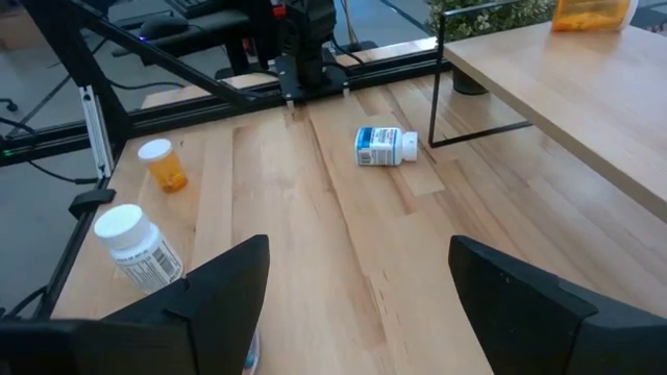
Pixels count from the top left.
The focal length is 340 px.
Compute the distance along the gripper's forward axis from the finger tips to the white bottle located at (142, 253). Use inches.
7.3 inches
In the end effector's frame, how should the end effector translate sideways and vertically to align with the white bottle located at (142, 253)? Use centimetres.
19.2 centimetres to the left; 11.4 centimetres down
